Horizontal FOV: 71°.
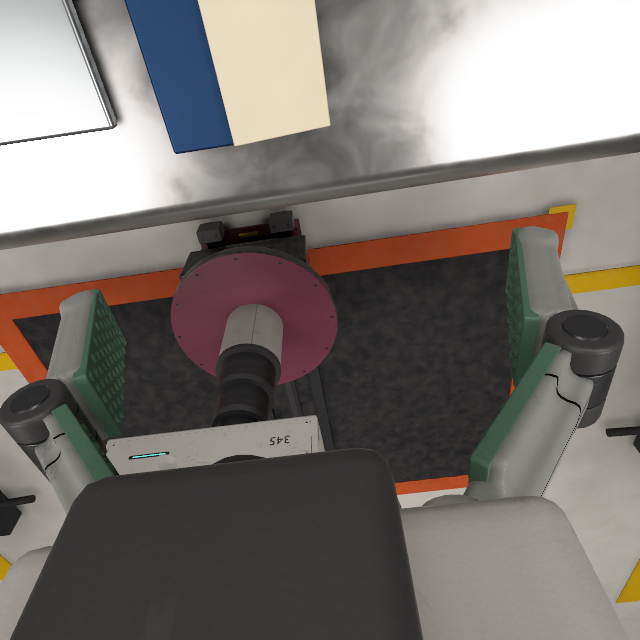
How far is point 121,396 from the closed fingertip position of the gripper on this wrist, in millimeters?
69

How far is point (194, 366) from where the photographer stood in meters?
1.686

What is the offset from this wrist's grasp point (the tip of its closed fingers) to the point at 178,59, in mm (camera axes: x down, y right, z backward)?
(-203, -111, -211)

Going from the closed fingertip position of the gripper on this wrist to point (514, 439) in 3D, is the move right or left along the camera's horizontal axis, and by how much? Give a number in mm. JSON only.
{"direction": "right", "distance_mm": 41}

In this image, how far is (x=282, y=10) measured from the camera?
35.4 centimetres

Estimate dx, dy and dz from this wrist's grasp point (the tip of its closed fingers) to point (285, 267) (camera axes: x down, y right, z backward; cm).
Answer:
(-12.6, -8.5, -101.1)

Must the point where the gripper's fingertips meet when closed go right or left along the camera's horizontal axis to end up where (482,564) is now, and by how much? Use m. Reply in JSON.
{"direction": "right", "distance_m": 0.024}

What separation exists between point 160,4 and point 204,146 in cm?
10.8

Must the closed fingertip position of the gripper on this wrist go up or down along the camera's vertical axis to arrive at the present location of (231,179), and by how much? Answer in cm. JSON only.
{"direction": "up", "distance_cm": 12.7}

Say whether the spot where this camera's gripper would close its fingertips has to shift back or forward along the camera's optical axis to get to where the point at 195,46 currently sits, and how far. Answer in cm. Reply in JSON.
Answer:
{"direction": "forward", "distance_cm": 20.6}

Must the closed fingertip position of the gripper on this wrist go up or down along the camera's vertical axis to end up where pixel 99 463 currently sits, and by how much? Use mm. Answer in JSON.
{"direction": "down", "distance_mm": 41}

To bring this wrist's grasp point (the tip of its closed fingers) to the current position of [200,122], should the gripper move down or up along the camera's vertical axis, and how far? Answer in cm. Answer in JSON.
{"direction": "up", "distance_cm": 16.4}

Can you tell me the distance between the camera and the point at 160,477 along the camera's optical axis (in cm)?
4.3

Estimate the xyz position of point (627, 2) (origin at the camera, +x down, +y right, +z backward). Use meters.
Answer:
(-0.258, 0.250, -0.364)

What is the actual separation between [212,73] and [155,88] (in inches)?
2.01

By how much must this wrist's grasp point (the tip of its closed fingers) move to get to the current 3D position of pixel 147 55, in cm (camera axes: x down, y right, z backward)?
(-20.5, -13.6, -20.8)

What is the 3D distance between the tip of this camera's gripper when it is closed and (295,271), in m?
1.027

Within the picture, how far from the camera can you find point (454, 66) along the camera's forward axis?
1.272ft

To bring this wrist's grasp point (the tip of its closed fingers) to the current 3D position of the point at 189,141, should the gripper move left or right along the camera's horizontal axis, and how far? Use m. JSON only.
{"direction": "left", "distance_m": 0.113}

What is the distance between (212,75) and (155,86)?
5.0cm
